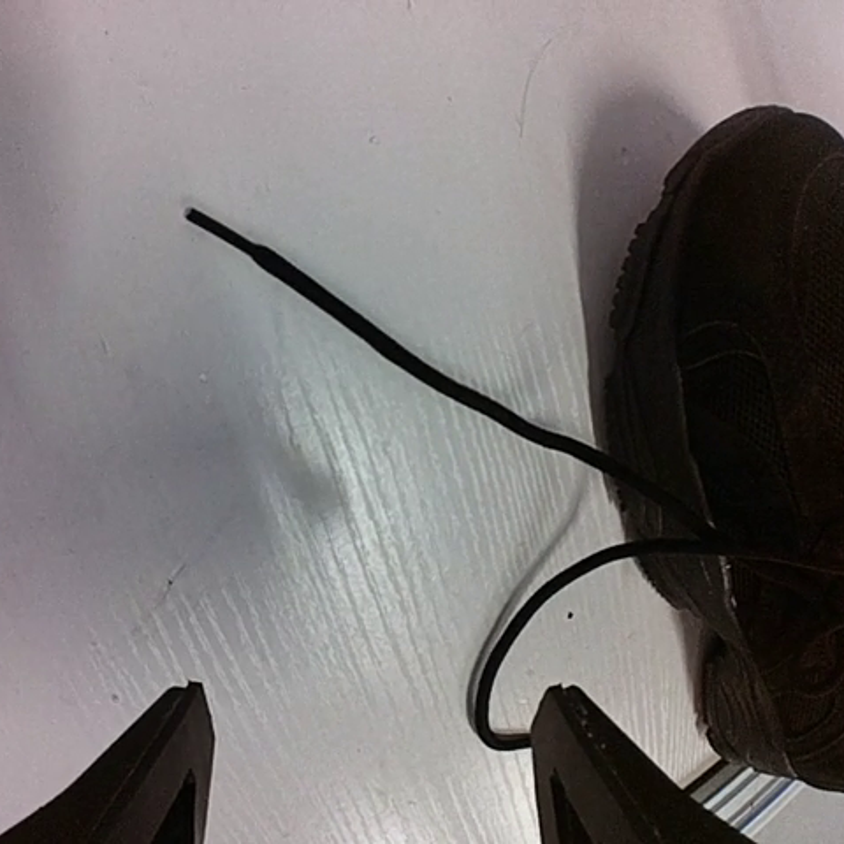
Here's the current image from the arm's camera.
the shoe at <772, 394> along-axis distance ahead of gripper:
2 in
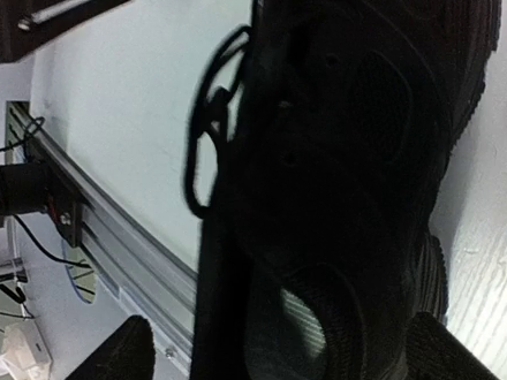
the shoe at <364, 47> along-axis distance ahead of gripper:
2 in
